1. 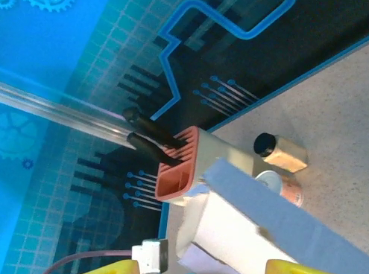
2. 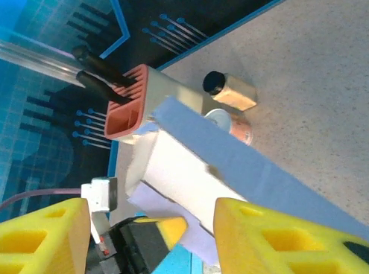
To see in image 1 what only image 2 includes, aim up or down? down
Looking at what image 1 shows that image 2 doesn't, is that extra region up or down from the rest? up
